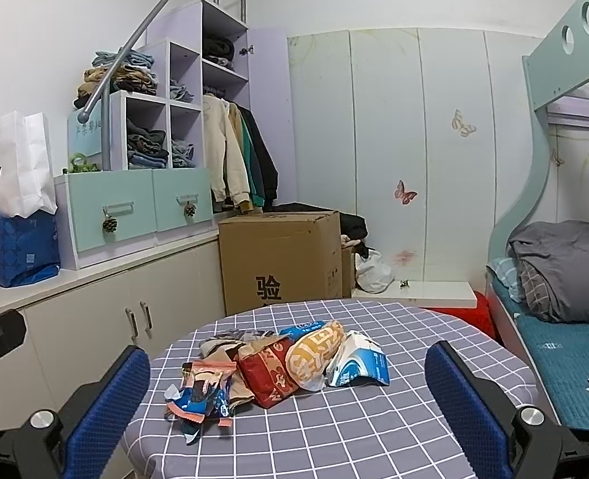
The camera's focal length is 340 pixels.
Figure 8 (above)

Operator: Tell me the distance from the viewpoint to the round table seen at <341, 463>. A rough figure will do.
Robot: 11 inches
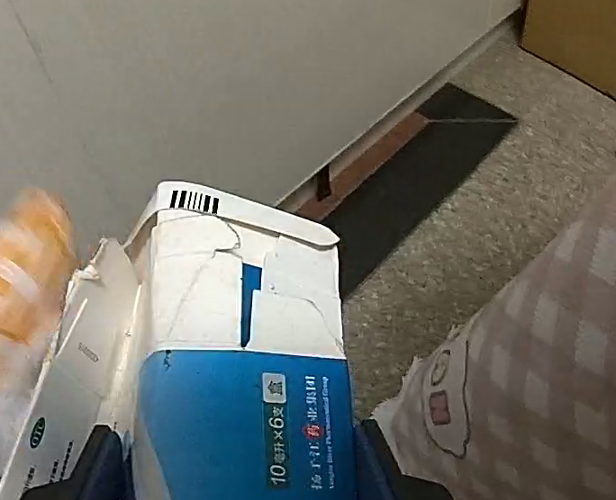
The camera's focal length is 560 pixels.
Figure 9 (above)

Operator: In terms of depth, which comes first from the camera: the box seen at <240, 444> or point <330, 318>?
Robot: The box seen at <240, 444>
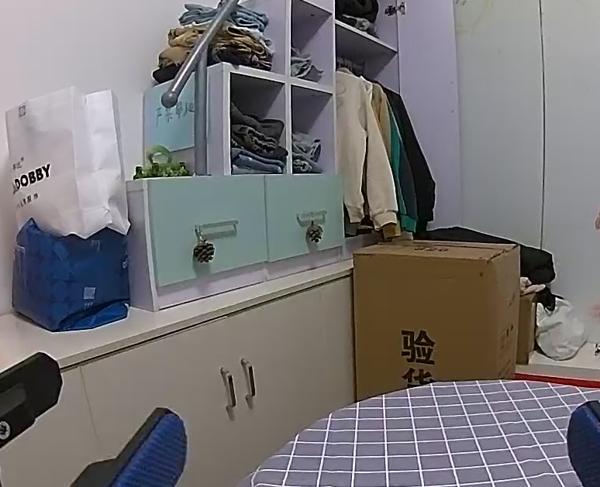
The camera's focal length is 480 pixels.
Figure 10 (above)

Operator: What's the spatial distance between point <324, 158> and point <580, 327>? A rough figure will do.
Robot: 45 inches
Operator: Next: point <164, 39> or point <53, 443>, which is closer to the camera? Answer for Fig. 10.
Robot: Point <53, 443>
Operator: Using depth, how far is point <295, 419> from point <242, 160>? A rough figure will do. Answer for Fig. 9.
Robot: 22 inches
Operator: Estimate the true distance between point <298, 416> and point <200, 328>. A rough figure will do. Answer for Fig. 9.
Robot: 1 inch
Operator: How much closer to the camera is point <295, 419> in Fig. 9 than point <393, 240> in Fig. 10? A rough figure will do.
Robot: 60 inches
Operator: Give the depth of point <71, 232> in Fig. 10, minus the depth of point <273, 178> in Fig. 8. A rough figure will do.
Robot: -35 inches
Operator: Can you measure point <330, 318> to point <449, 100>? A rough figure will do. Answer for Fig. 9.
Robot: 36 inches
